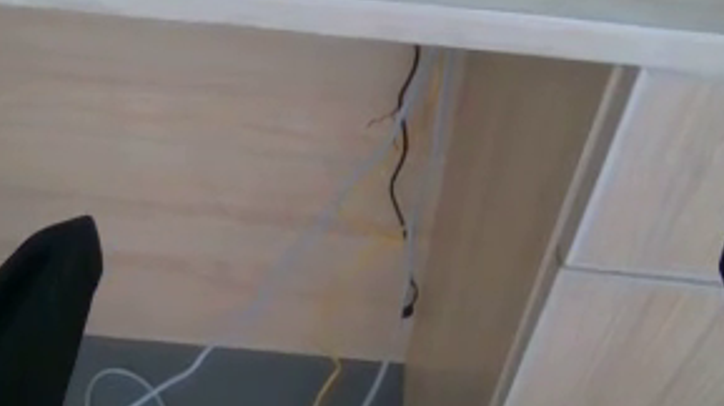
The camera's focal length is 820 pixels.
Query: From this vantage point, how far off is pixel (261, 93) in inches? Reply in plain English.
Result: Approximately 39.1 inches.
Query: How far off is pixel (597, 111) from whoever took this picture in inches? Reply in plain English.
Result: About 16.2 inches.
Query: depth from camera for pixel (186, 299)
I need it in inches. Reply in plain English.
Result: About 49.8 inches.
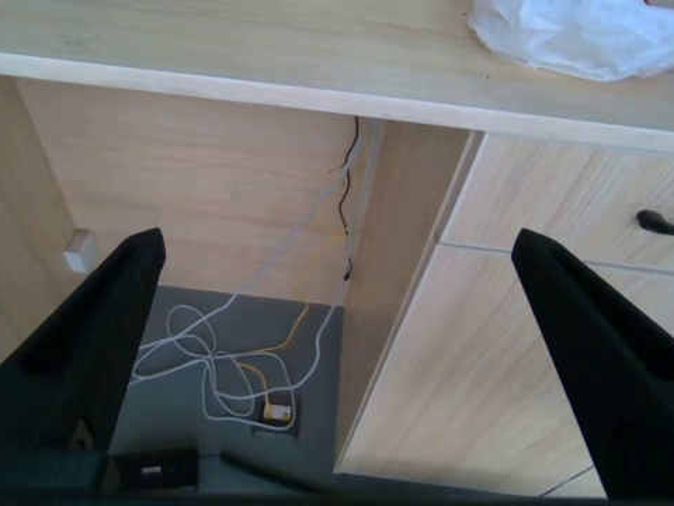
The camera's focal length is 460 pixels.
Query: From this vantage point, how far off is pixel (197, 236) in inches? Reply in plain English.
Result: Approximately 47.0 inches.
Query: How far off is pixel (82, 214) from whoever took this picture in inches? Reply in plain English.
Result: About 45.2 inches.
Query: depth from camera for the cabinet at (563, 210)
I need it in inches. Reply in plain English.
Result: About 17.2 inches.
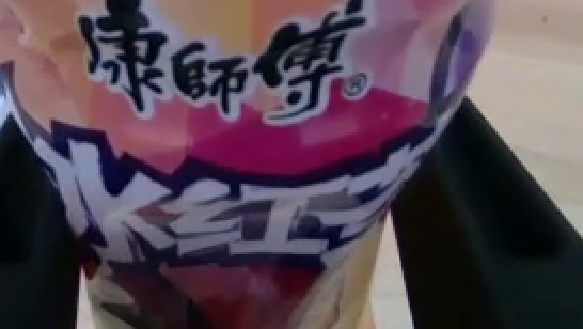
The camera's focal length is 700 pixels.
Query: From this vantage point, how far off is pixel (180, 120) in inches? Reply in plain English.
Result: Approximately 2.7 inches.
Query: How far off is the bottle at (240, 122) from whoever took this picture in inches? Reply in plain English.
Result: About 2.7 inches.
Query: depth from camera for pixel (353, 231)
I need it in inches. Reply in plain English.
Result: About 3.5 inches.
